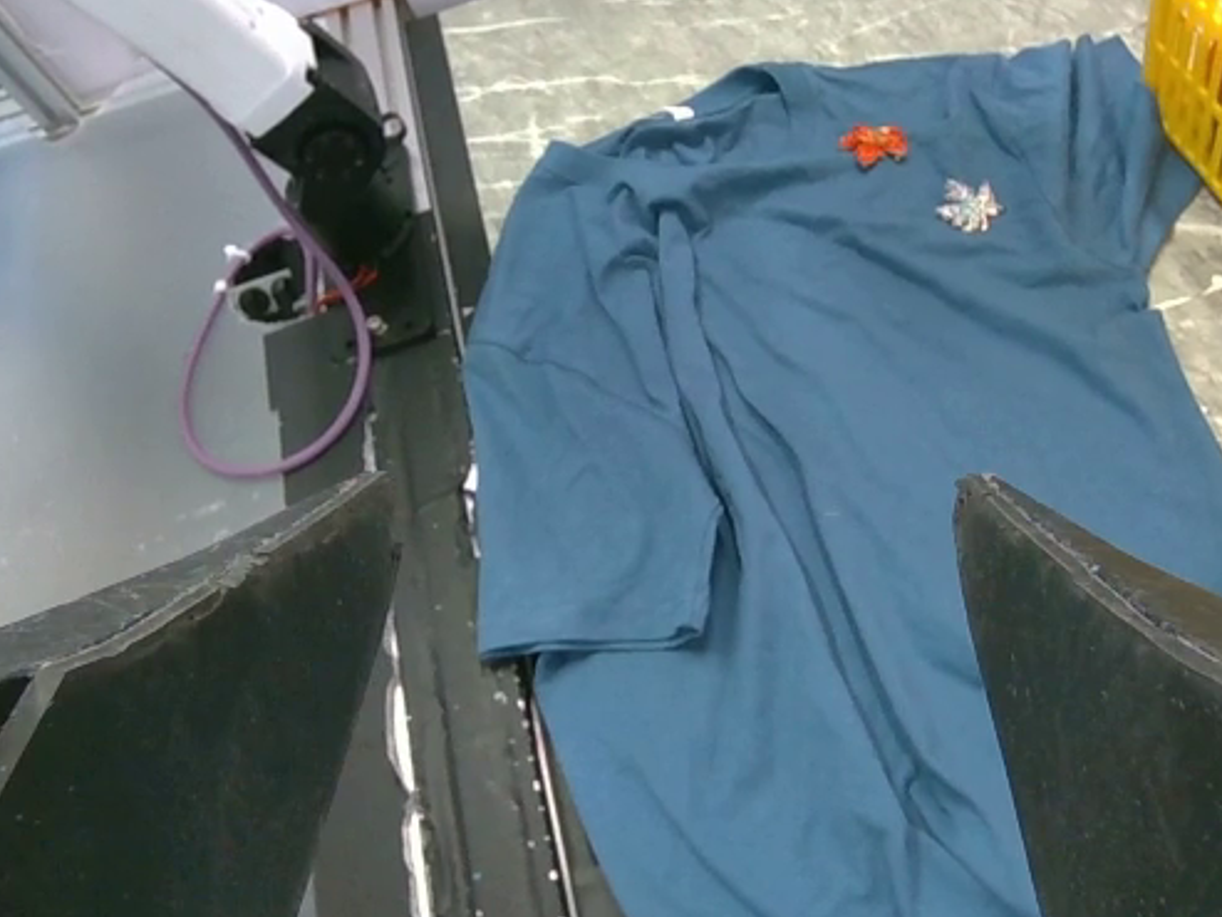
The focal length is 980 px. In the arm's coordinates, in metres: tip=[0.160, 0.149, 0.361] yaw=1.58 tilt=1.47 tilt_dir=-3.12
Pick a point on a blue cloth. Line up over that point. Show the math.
Blue cloth: at (747, 360)
Where the gripper would land: (809, 846)
Gap right in the picture ≈ -0.023 m
Gap up in the picture ≈ 0.266 m
Picture right, in the arm's axes = (cos(yaw), sin(yaw)) = (cos(1.58), sin(1.58)) = (-0.009, 1.000)
Picture up, in the arm's axes = (-sin(yaw), cos(yaw)) = (-1.000, -0.009)
Move = gap right × picture right + gap up × picture up = -0.023 × (-0.009, 1.000) + 0.266 × (-1.000, -0.009) = (-0.266, -0.025) m
Target = tip + move = (0.160, 0.149) + (-0.266, -0.025) = (-0.106, 0.124) m
Distance to move = √((-0.266)² + (-0.025)²) = 0.267 m
Lined up before moving (within 0.02 m)? 0.267 ≥ 0.02, so no
